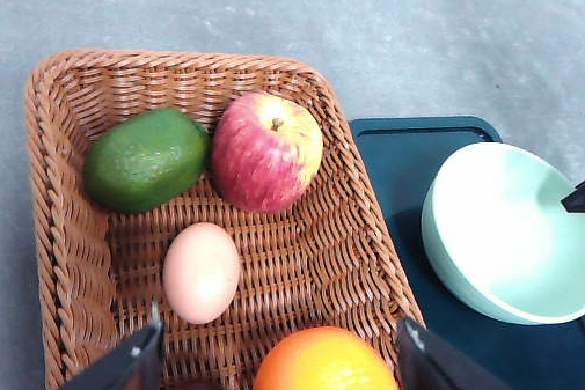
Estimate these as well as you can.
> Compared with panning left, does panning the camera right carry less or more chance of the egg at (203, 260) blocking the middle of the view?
Less
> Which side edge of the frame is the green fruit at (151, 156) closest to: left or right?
Left
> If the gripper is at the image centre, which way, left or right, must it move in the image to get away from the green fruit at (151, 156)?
Right
